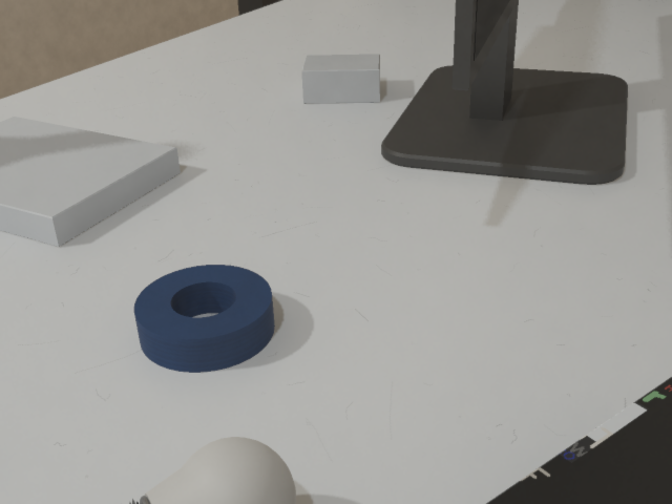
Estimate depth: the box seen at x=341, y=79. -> Approx. 68.9 cm.
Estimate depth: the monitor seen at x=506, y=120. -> Approx. 62.3 cm.
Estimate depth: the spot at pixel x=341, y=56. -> Approx. 72.1 cm.
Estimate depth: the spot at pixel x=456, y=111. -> Approx. 64.3 cm.
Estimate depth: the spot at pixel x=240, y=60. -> Approx. 82.2 cm.
